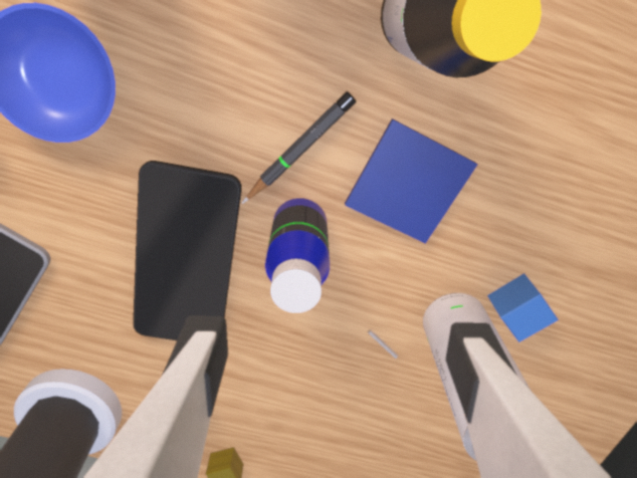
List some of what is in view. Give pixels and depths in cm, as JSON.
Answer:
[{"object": "pencil", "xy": [303, 143], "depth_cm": 34.5}, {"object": "bottle", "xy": [457, 27], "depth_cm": 19.0}, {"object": "bowl", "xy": [53, 74], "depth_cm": 33.0}, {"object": "block", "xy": [522, 308], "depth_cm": 37.7}, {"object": "tile", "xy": [409, 181], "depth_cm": 36.2}, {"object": "phone", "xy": [182, 245], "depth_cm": 38.0}]

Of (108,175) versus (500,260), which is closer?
(108,175)

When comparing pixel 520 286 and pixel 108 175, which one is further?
pixel 520 286

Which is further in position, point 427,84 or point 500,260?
point 500,260

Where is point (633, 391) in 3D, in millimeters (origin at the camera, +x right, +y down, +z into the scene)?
(295, 143, 459)

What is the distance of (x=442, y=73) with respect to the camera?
23.4 centimetres

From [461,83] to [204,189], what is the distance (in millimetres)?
197

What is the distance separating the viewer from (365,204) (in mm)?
369

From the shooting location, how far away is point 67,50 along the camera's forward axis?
32.3 cm

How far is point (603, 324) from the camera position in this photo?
42.6 centimetres

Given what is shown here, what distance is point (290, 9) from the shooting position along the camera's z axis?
31.8cm

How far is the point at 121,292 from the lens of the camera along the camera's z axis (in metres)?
0.407

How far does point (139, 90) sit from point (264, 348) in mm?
233

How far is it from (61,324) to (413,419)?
332 millimetres

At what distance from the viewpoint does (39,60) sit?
326 mm

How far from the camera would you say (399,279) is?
405 millimetres

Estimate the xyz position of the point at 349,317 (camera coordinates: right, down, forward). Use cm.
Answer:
(2.7, 6.7, 42.0)

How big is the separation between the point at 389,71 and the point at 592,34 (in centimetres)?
13.6
